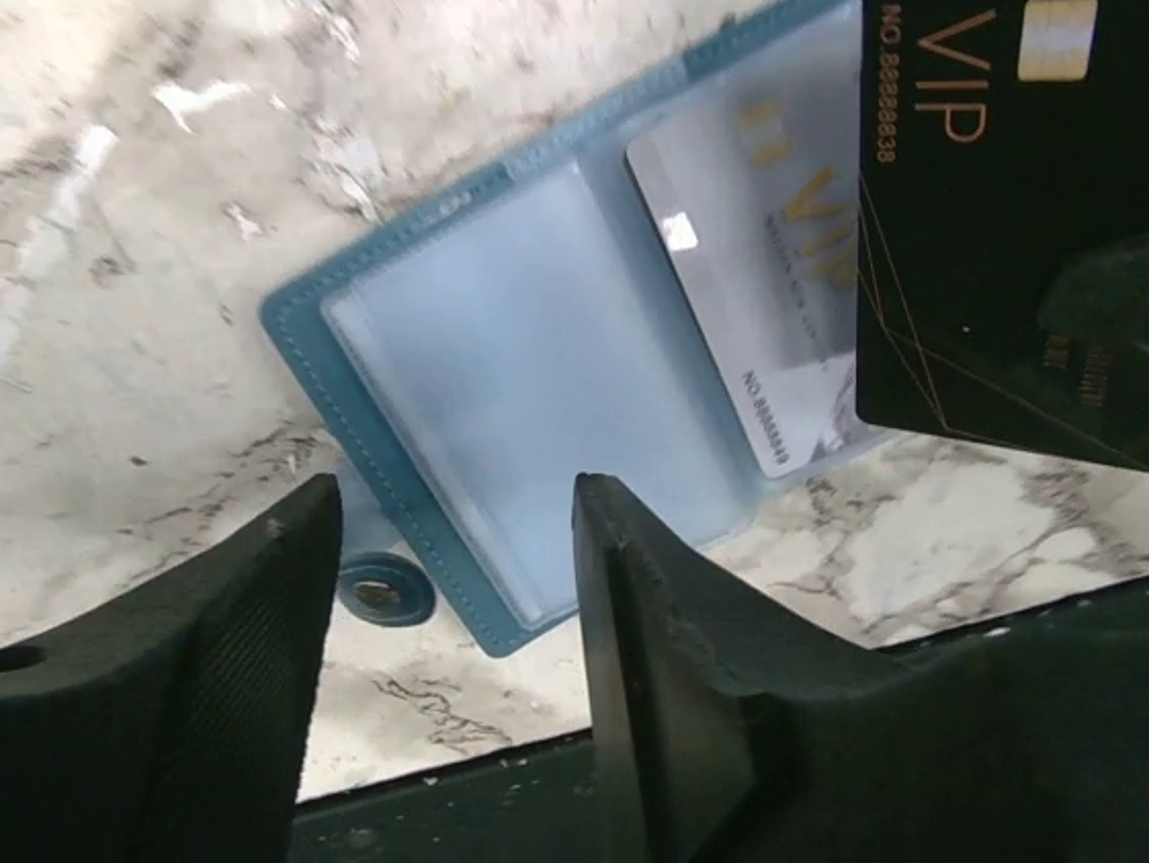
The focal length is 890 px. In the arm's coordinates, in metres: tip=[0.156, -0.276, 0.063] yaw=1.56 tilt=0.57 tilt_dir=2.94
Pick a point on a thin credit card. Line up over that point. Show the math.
Thin credit card: at (748, 160)
Going straight down, the gripper lands at: (435, 389)
Error right in the image ≈ 0.065 m
Error up in the image ≈ 0.051 m
Image right, in the arm's axes = (cos(yaw), sin(yaw)) = (cos(1.56), sin(1.56)) = (0.011, 1.000)
Image up, in the arm's axes = (-sin(yaw), cos(yaw)) = (-1.000, 0.011)
Move = error right * image right + error up * image up = 0.065 * (0.011, 1.000) + 0.051 * (-1.000, 0.011) = (-0.050, 0.066) m
Goal = tip + move = (0.156, -0.276) + (-0.050, 0.066) = (0.106, -0.210) m
Length of the move = sqrt((-0.050)^2 + 0.066^2) = 0.083 m
Lined up already (within 0.02 m)? 0.083 >= 0.02, so no
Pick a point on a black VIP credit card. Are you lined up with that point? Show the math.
Black VIP credit card: at (1080, 85)
Going straight down, the gripper lands at: (435, 389)
Error right in the image ≈ 0.087 m
Error up in the image ≈ 0.066 m
Image right, in the arm's axes = (cos(yaw), sin(yaw)) = (cos(1.56), sin(1.56)) = (0.011, 1.000)
Image up, in the arm's axes = (-sin(yaw), cos(yaw)) = (-1.000, 0.011)
Move = error right * image right + error up * image up = 0.087 * (0.011, 1.000) + 0.066 * (-1.000, 0.011) = (-0.065, 0.088) m
Goal = tip + move = (0.156, -0.276) + (-0.065, 0.088) = (0.091, -0.188) m
Length of the move = sqrt((-0.065)^2 + 0.088^2) = 0.109 m
Lined up (within 0.02 m)? 0.109 >= 0.02, so no
